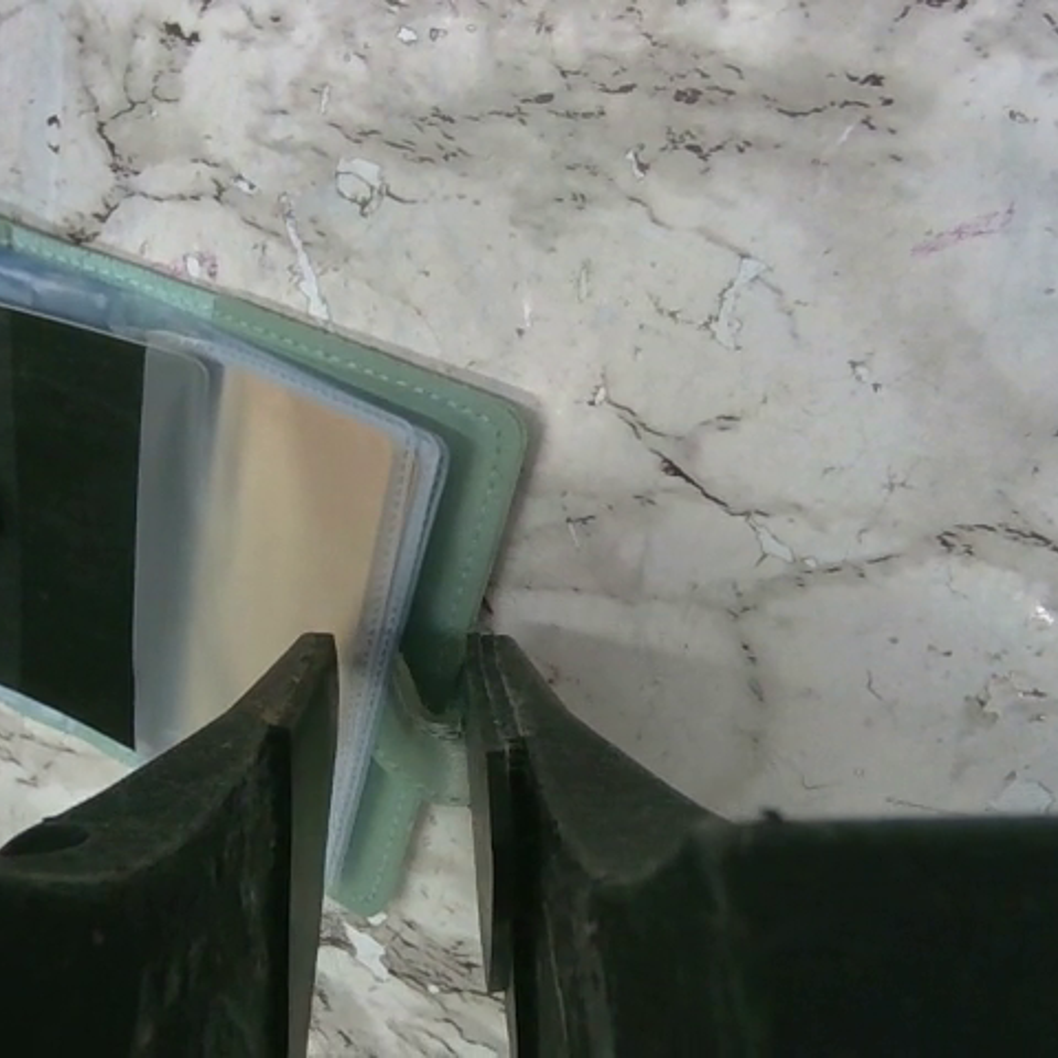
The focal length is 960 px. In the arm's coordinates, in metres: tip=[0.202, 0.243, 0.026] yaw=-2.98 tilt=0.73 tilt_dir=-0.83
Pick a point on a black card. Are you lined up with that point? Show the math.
Black card: pixel (29, 384)
Where the gripper would land, going straight down: (435, 628)
Offset right in the image ≈ -0.073 m
Offset up in the image ≈ 0.037 m
Image right, in the arm's axes = (cos(yaw), sin(yaw)) = (cos(-2.98), sin(-2.98)) = (-0.987, -0.161)
Image up, in the arm's axes = (-sin(yaw), cos(yaw)) = (0.161, -0.987)
Move = offset right * image right + offset up * image up = -0.073 * (-0.987, -0.161) + 0.037 * (0.161, -0.987) = (0.078, -0.025) m
Target = tip + move = (0.202, 0.243) + (0.078, -0.025) = (0.280, 0.218) m
Distance to move = sqrt(0.078^2 + (-0.025)^2) = 0.082 m
Lined up (within 0.02 m)? 0.082 >= 0.02, so no
